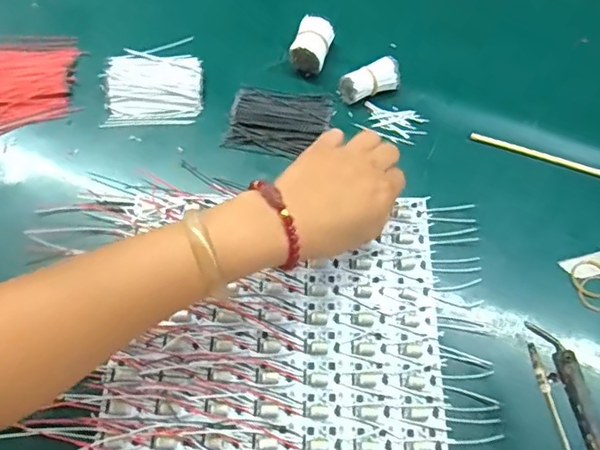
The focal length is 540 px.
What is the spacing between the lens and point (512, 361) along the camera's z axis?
404 mm

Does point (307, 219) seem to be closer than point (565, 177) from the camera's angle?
Yes

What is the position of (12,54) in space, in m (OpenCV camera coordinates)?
(-0.271, -0.161, 0.513)

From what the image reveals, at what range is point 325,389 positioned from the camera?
393 millimetres

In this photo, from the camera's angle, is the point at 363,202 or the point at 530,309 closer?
the point at 363,202

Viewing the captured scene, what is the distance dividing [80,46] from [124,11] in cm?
6.0

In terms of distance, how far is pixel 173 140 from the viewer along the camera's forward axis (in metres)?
0.48

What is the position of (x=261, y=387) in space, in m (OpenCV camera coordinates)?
(-0.028, 0.117, 0.394)

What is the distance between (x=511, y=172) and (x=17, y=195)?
0.42 metres

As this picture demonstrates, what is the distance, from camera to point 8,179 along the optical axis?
1.533 ft

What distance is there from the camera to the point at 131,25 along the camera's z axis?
54.0cm

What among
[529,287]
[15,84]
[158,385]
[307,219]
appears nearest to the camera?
[307,219]

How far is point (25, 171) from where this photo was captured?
18.53 inches

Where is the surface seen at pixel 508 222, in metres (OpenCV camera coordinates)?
(0.172, -0.002, 0.448)

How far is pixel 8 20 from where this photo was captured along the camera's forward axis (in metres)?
0.53

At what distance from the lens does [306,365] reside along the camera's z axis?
401mm

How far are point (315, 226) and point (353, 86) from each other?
0.19 m

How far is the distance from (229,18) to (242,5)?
2.1 centimetres

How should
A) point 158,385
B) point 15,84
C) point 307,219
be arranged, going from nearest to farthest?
point 307,219, point 158,385, point 15,84

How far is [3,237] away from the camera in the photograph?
439 millimetres

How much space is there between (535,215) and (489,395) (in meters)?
0.15

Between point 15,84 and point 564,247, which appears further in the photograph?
point 15,84

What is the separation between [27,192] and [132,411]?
210 mm
